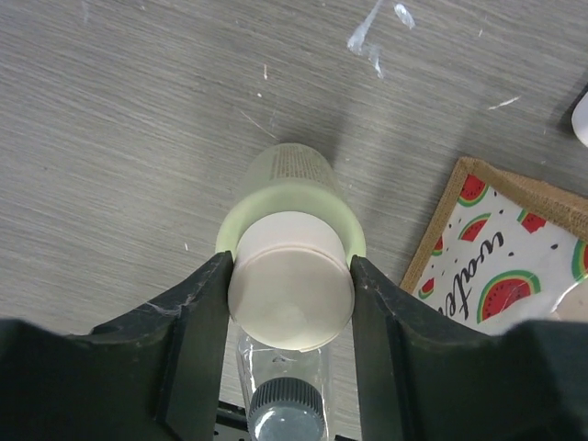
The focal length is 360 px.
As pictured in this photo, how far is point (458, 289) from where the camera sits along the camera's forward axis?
0.240 m

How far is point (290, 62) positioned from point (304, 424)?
242mm

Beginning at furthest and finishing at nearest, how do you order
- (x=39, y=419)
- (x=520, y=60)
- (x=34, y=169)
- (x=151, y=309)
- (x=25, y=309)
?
(x=25, y=309), (x=34, y=169), (x=520, y=60), (x=151, y=309), (x=39, y=419)

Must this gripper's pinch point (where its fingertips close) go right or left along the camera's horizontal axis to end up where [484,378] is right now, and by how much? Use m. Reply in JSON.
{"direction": "right", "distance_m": 0.028}

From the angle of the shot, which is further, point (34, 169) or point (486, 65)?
point (34, 169)

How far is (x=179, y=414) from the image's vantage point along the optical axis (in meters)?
0.078

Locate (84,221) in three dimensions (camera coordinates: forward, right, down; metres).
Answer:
(0.326, -0.191, 0.000)

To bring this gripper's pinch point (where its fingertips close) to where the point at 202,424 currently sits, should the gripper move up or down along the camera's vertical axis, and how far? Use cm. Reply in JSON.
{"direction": "down", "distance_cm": 3.8}

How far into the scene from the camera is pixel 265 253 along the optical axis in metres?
0.127

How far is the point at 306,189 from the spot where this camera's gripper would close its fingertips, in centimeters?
3.4

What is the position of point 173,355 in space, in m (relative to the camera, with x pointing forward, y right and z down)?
(0.072, -0.024, 0.027)

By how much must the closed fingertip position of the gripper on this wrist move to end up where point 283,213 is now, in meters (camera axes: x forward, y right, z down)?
(0.000, -0.002, -0.020)

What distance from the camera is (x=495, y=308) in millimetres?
198

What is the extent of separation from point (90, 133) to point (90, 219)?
78mm

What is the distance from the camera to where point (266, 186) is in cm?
16.2

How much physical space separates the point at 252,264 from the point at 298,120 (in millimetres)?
188

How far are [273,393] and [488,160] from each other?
0.823 feet

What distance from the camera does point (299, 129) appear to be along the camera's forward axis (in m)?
0.291

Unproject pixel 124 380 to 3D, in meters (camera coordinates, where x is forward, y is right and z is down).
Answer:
(0.055, -0.026, 0.024)

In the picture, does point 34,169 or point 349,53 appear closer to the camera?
point 349,53

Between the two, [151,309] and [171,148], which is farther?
[171,148]

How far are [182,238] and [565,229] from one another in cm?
28.2

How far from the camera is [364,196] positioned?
1.010ft

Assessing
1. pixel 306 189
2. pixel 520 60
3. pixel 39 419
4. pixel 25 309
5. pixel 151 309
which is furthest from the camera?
pixel 25 309

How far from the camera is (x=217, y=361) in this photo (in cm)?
11.5

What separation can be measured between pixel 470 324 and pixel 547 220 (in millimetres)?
74

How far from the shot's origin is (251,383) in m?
0.169
